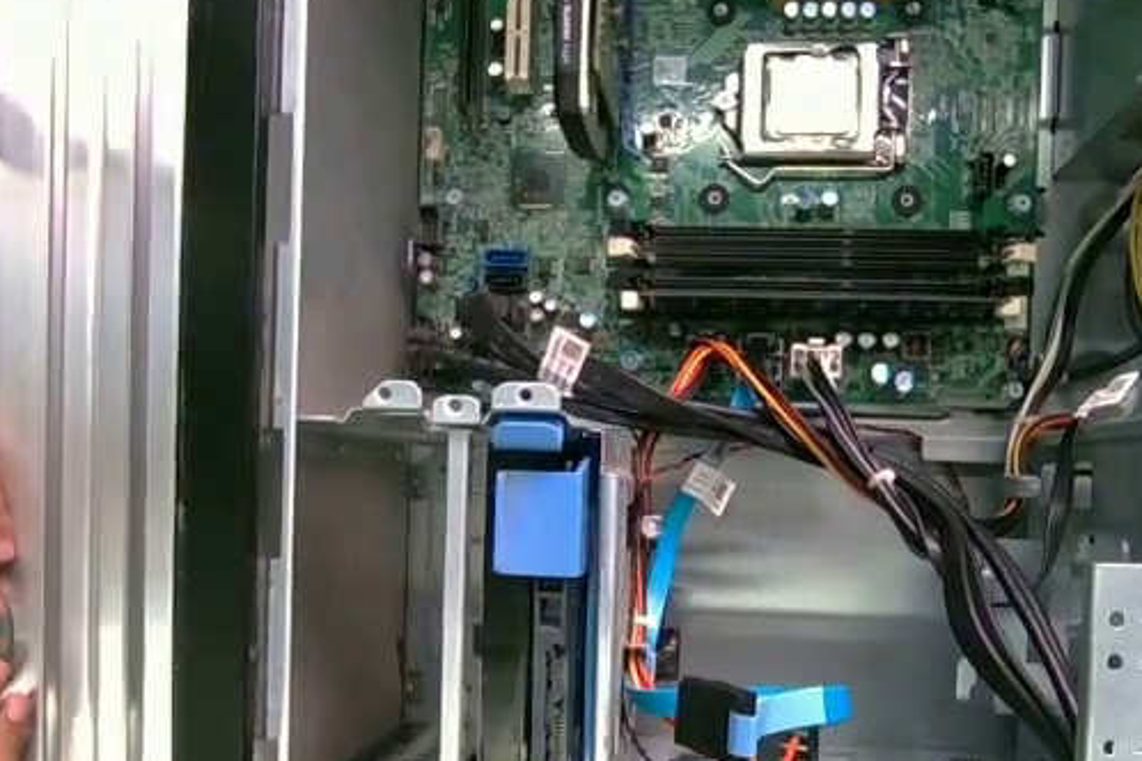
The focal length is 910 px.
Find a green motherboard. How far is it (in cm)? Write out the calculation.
Pixel: (783, 159)
Opposite edges: (422, 165), (1037, 181)
Span in the image = sqrt((1037 - 422)^2 + (181 - 165)^2) = 615 px
Physical span ≈ 24.5 cm
Depth = focal length * physical span / span in the image = 910 * 24.5 / 615 = 36.3 cm
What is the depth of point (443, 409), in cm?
22.8
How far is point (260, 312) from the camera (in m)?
0.218
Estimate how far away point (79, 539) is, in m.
0.408
